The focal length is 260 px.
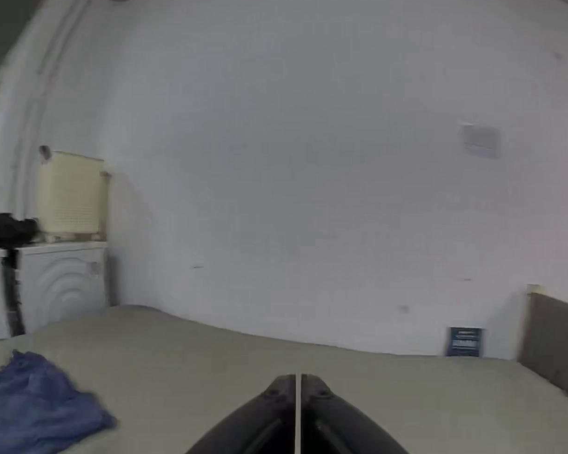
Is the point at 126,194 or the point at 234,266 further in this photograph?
the point at 126,194

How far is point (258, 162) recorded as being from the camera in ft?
3.99

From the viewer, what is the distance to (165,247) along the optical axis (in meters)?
1.34

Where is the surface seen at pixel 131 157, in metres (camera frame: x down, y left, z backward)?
(-0.454, 0.939, -1.449)

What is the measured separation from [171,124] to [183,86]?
24.9cm

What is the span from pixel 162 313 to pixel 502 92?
211.2 cm

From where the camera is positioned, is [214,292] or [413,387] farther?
[214,292]

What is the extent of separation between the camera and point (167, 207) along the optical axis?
134.9cm

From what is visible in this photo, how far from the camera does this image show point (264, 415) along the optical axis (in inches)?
2.76

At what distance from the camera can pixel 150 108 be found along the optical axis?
4.701 feet

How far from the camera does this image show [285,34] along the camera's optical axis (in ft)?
4.02

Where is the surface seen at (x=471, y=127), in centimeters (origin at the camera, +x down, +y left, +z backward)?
(-49.3, -85.0, -97.1)

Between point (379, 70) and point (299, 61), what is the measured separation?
398 millimetres

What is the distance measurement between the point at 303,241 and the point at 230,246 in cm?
35.1

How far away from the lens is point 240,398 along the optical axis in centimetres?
61.3

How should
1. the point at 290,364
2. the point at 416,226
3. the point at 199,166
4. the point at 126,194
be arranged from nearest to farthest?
the point at 290,364 < the point at 416,226 < the point at 199,166 < the point at 126,194

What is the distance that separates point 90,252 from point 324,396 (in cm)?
157.2

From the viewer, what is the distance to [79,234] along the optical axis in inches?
49.22

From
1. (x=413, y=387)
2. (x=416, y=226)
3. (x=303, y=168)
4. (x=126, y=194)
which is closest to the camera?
(x=413, y=387)

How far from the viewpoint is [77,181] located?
1214 millimetres

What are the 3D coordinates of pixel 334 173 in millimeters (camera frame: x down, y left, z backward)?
(-237, -215, -1124)

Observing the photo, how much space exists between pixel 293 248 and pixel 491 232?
2.950ft
